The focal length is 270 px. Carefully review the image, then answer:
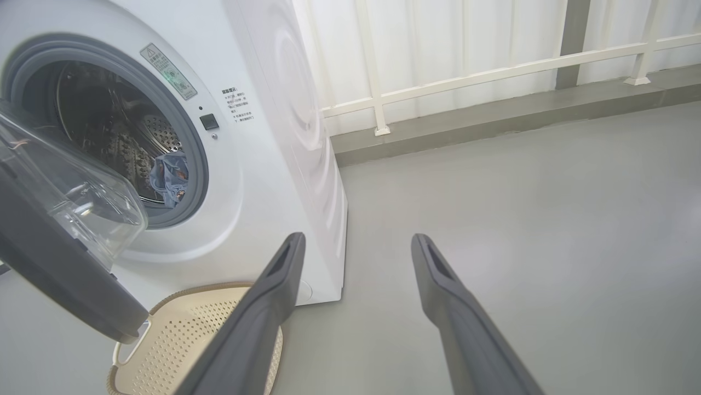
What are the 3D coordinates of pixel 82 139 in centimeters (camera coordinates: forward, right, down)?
(54.9, -56.0, -16.9)

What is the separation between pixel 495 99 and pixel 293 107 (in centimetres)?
121.1

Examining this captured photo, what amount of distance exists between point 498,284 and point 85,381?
1.02 meters

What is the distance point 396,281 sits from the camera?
0.67 metres

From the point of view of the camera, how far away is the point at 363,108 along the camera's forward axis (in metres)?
1.26

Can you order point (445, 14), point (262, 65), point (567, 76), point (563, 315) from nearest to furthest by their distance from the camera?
1. point (262, 65)
2. point (563, 315)
3. point (445, 14)
4. point (567, 76)

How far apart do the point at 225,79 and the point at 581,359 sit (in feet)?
2.33

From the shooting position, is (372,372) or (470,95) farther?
(470,95)

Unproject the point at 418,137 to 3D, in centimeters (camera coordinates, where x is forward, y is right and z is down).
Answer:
(119.2, 31.1, -36.0)

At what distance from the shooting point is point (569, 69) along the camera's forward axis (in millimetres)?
1229

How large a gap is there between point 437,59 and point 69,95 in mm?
1248

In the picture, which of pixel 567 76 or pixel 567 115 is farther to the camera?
pixel 567 76

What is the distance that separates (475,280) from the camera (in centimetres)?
61.5

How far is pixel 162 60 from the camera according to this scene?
0.36 metres

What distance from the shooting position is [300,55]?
645 millimetres

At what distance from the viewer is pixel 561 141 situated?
1.01m

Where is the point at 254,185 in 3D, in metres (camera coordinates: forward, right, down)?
(0.450, -0.156, -0.056)

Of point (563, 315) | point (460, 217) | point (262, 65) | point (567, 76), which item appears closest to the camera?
point (262, 65)

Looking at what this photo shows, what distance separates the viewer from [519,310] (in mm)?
535

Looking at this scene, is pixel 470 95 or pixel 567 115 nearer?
pixel 567 115

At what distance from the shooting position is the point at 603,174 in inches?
31.61

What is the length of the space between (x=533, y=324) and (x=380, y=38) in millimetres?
1190

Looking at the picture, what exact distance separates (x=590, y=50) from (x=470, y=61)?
1.780ft
